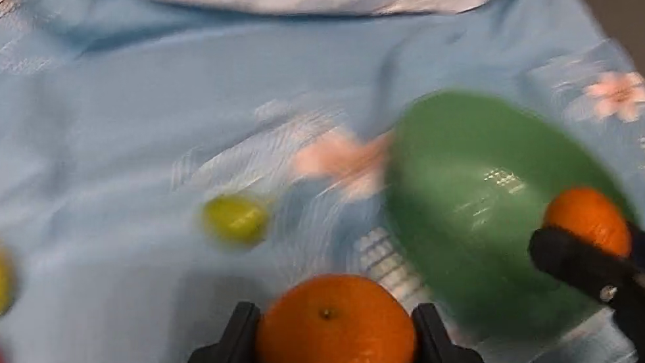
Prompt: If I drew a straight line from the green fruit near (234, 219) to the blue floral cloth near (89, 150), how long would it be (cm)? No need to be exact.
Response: around 15 centimetres

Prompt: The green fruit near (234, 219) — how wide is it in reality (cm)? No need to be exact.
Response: around 3 centimetres

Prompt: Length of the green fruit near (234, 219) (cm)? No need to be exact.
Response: around 4 centimetres

